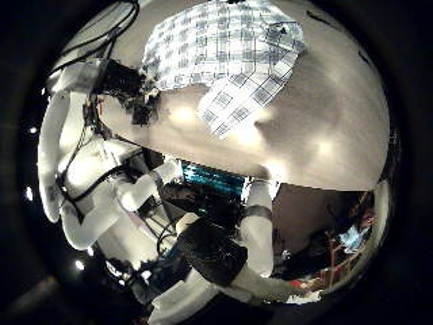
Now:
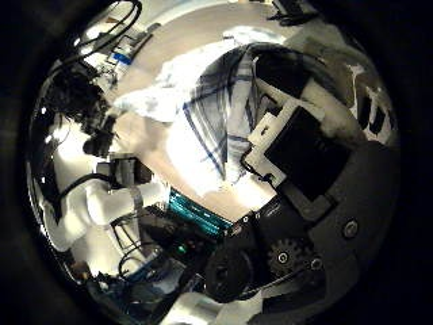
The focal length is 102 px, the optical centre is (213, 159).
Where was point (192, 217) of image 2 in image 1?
[205, 181]
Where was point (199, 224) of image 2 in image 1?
[212, 185]
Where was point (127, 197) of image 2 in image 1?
[148, 180]
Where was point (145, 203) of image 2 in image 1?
[164, 181]
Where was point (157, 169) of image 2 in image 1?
[166, 149]
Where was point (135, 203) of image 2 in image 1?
[157, 183]
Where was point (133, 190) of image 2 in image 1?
[152, 173]
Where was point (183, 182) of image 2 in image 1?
[188, 151]
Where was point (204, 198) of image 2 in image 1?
[208, 159]
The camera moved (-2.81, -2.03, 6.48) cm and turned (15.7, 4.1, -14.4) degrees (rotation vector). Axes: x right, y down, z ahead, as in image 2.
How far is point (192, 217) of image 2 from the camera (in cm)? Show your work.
Same point in image 1: (205, 181)
Lens distortion: too large to triangulate
Depth by eye: about 38.6 cm
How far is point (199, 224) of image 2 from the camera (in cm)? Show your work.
Same point in image 1: (212, 185)
Lens distortion: too large to triangulate
Depth by eye: about 37.3 cm
